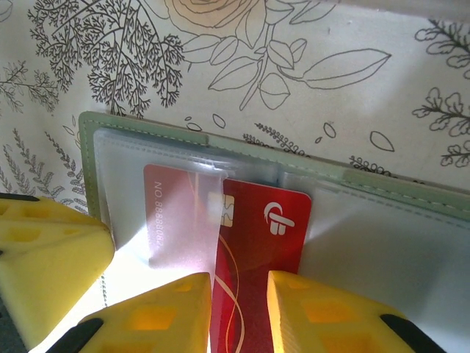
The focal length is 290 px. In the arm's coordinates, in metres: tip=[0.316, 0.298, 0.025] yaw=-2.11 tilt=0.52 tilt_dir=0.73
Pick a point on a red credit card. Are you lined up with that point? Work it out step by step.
Red credit card: pixel (268, 221)
Going straight down, the gripper lands at: (247, 277)
Offset right in the image ≈ 0.008 m
Offset up in the image ≈ 0.022 m
Image right, in the arm's axes = (cos(yaw), sin(yaw)) = (cos(-2.11), sin(-2.11)) = (-0.513, -0.858)
Image up, in the arm's axes = (-sin(yaw), cos(yaw)) = (0.858, -0.513)
Move = offset right * image right + offset up * image up = 0.008 * (-0.513, -0.858) + 0.022 * (0.858, -0.513) = (0.015, -0.018) m
New position = tip + move = (0.316, 0.298) + (0.015, -0.018) = (0.331, 0.280) m
Length of the move = sqrt(0.015^2 + (-0.018)^2) = 0.023 m
Lined up (within 0.02 m)? 0.023 >= 0.02, so no
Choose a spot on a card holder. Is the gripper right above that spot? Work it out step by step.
Card holder: pixel (242, 151)
Going straight down, the gripper lands at: (247, 277)
Offset right in the image ≈ -0.003 m
Offset up in the image ≈ 0.042 m
Image right, in the arm's axes = (cos(yaw), sin(yaw)) = (cos(-2.11), sin(-2.11)) = (-0.513, -0.858)
Image up, in the arm's axes = (-sin(yaw), cos(yaw)) = (0.858, -0.513)
Move = offset right * image right + offset up * image up = -0.003 * (-0.513, -0.858) + 0.042 * (0.858, -0.513) = (0.038, -0.019) m
New position = tip + move = (0.316, 0.298) + (0.038, -0.019) = (0.354, 0.279) m
Length of the move = sqrt(0.038^2 + (-0.019)^2) = 0.042 m
Lined up (within 0.02 m)? 0.042 >= 0.02, so no
